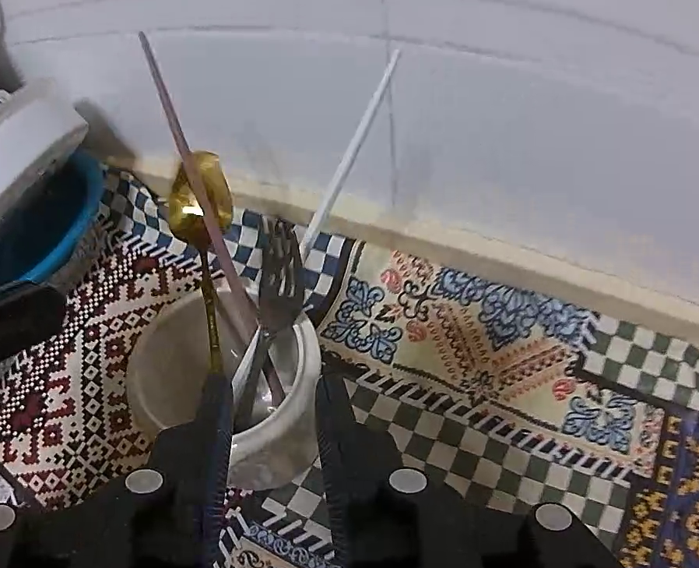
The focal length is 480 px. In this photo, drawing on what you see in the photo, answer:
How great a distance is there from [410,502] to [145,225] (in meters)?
0.370

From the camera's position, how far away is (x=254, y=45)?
0.257 metres

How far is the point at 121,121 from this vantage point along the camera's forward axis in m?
0.359

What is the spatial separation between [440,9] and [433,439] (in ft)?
0.762

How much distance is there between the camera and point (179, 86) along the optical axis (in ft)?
1.002

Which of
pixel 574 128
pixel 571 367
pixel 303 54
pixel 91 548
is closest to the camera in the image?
pixel 91 548

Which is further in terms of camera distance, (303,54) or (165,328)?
(303,54)

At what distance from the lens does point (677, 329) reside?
0.882 ft

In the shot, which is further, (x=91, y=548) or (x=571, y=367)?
(x=571, y=367)

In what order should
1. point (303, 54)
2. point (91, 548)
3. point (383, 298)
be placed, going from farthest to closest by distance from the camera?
point (383, 298) > point (303, 54) > point (91, 548)

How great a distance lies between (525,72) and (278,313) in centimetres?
16.8

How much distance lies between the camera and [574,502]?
0.791 feet

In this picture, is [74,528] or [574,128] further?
[574,128]

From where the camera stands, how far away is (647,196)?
231 mm

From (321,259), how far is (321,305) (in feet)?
0.109

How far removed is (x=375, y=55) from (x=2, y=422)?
361 millimetres

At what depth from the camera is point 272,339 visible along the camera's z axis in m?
0.220

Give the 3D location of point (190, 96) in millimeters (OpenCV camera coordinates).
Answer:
(-110, -134, 310)

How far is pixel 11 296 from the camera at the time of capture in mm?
128

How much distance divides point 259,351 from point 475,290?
0.518 ft

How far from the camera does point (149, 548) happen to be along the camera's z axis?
0.064 metres

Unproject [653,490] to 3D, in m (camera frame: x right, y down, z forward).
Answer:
(0.196, 0.127, 0.237)

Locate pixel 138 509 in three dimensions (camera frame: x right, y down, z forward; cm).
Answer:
(-3.3, 3.8, 6.7)
